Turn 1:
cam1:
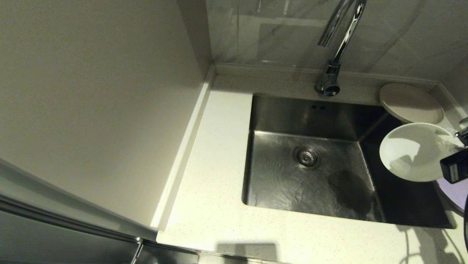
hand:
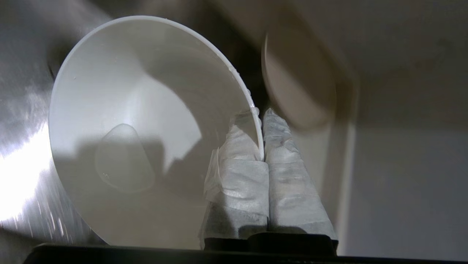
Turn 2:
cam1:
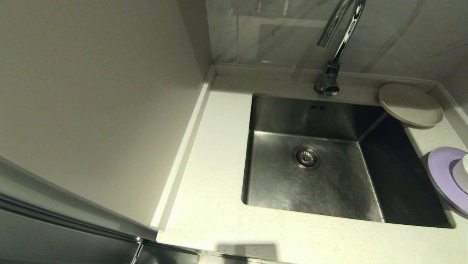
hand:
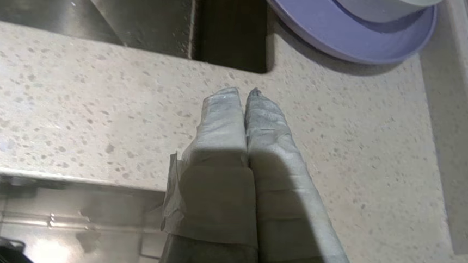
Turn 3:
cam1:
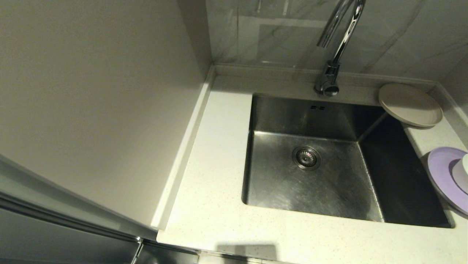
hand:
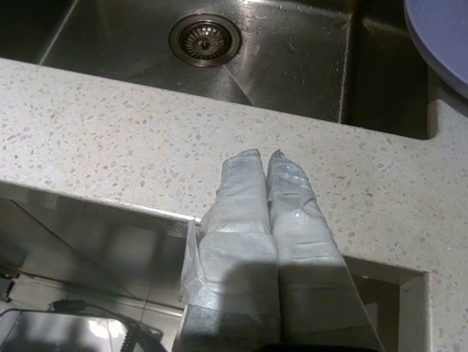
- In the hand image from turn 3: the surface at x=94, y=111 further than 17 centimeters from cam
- yes
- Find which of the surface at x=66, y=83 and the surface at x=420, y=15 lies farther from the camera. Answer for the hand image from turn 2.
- the surface at x=420, y=15
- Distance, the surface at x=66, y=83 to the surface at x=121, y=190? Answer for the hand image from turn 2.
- 7.6 centimeters
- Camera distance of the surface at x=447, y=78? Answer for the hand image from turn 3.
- 27.1 centimeters
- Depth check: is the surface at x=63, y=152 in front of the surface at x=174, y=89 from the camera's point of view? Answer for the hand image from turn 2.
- yes
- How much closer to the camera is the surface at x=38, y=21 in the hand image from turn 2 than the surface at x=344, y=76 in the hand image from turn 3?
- 13.5 centimeters
